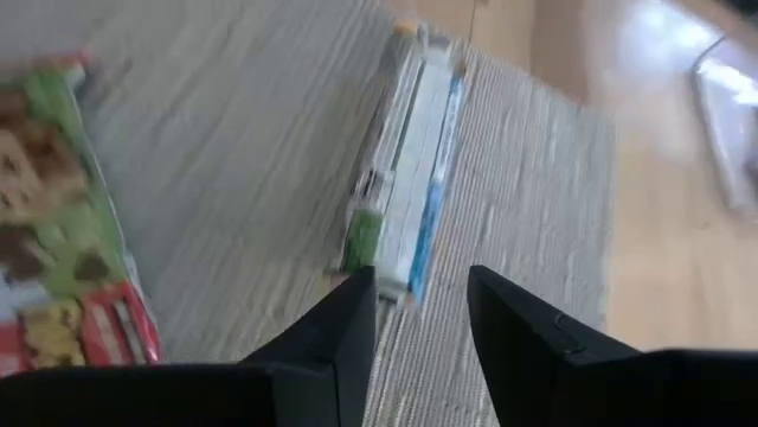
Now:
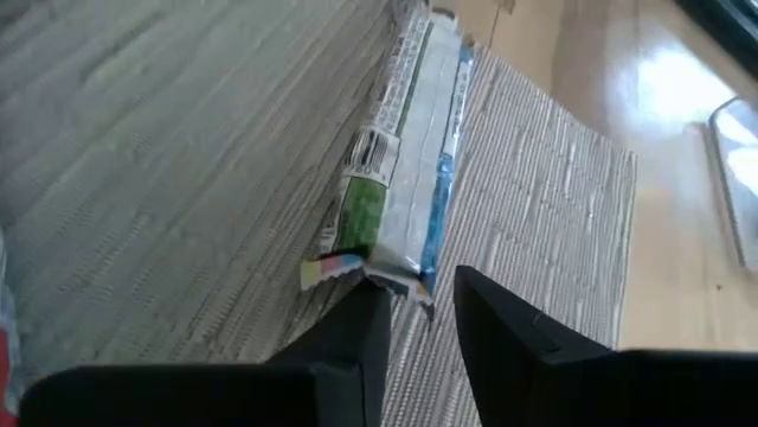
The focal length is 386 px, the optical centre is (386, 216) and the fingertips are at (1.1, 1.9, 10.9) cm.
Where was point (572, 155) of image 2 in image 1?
[555, 126]
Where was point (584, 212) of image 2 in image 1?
[570, 176]
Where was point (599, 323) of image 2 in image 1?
[589, 271]
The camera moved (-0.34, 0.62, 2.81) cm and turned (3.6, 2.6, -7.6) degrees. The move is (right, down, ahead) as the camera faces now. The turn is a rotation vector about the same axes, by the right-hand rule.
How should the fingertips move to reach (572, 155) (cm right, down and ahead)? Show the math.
Match in image 1: (555, 126)
Lens distortion: small
With the camera's turn undone = (555, 126) rotated by (-3.6, -2.6, 7.6) degrees = (541, 174)
Disparity in x = 541 − 572 = -31 px
Pixels from centre = 541 − 386 = 155 px
Depth = (focal length × move right − pixels from centre × move ahead) / disparity = (386 × (-0.34) − 155 × 2.81) / (-31) = (-131.24 − 435.55) / (-31) = -566.79 / (-31) = 18.3 cm
Right of the camera = (x − centre x) × depth / focal length = (572 − 386) × 18.3 / 386 = 8.8 cm
Down from the camera = (y − centre y) × depth / focal length = (155 − 216) × 18.3 / 386 = -2.9 cm
From the fingertips = (right, down, depth) − fingertips = (8.8, -2.9, 18.3) − (1.1, 1.9, 10.9) = (7.7, -4.8, 7.4) cm
Would closing now pinch that exact spot? no
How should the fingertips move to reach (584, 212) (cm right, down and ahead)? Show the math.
Match in image 1: (570, 176)
Lens distortion: small
With the camera's turn undone = (570, 176) rotated by (-3.6, -2.6, 7.6) degrees = (551, 224)
Disparity in x = 551 − 584 = -33 px
Pixels from centre = 551 − 386 = 165 px
Depth = (focal length × move right − pixels from centre × move ahead) / disparity = (386 × (-0.34) − 165 × 2.81) / (-33) = (-131.24 − 463.65) / (-33) = -594.89 / (-33) = 18.0 cm
Right of the camera = (x − centre x) × depth / focal length = (584 − 386) × 18.0 / 386 = 9.2 cm
Down from the camera = (y − centre y) × depth / focal length = (212 − 216) × 18.0 / 386 = -0.2 cm
From the fingertips = (right, down, depth) − fingertips = (9.2, -0.2, 18.0) − (1.1, 1.9, 10.9) = (8.1, -2.1, 7.1) cm
Would closing now pinch that exact spot? no
